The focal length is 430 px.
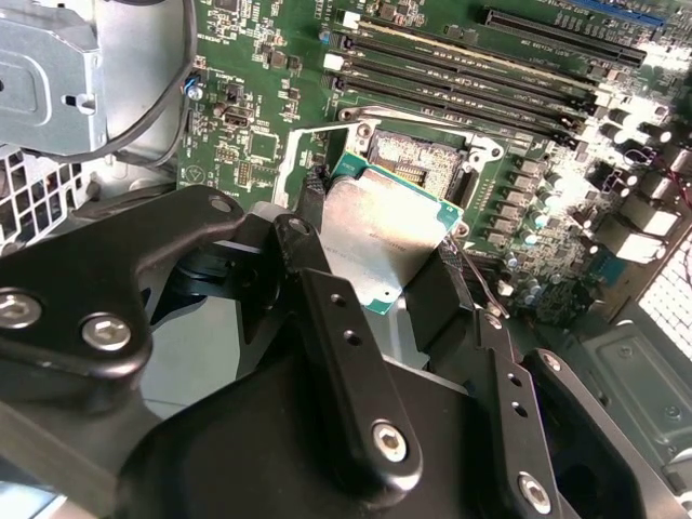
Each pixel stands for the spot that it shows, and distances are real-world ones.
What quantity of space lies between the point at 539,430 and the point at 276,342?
5.7 centimetres

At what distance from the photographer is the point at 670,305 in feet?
0.83

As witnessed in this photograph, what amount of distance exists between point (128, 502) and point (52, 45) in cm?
17.3

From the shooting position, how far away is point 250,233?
11.4 centimetres

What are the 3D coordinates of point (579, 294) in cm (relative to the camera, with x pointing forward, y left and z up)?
(31.1, -17.2, -2.7)

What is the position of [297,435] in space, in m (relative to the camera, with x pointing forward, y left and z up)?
(0.066, 0.007, -0.028)

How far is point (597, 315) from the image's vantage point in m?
0.30

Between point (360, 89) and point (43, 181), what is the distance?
0.19m

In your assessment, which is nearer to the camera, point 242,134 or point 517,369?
point 517,369

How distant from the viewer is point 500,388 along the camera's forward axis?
0.295 feet

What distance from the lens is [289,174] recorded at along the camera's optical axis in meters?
0.27

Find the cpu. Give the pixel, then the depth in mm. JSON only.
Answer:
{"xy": [384, 233], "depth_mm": 146}

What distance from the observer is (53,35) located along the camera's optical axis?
15.6 cm

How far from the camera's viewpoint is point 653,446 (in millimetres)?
217

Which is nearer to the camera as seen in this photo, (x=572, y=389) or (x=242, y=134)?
(x=572, y=389)

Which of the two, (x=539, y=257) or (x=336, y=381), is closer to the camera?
(x=336, y=381)

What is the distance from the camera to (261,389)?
0.07 metres

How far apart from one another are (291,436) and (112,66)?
0.26m
